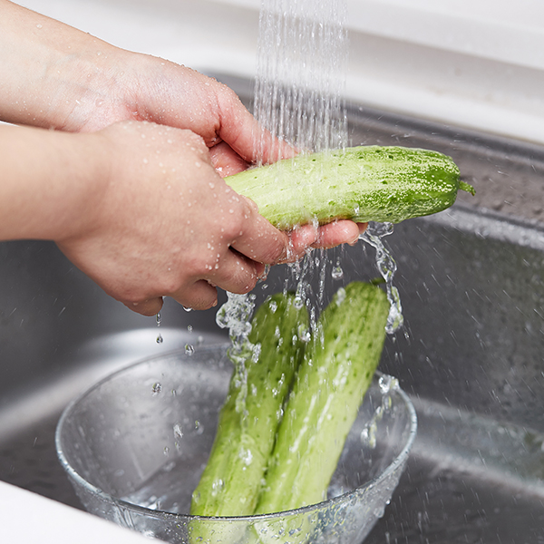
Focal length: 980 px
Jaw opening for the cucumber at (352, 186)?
About 4.8 centimetres.
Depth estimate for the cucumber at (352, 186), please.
About 64.0 centimetres.
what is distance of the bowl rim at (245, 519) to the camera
About 55.7 centimetres.
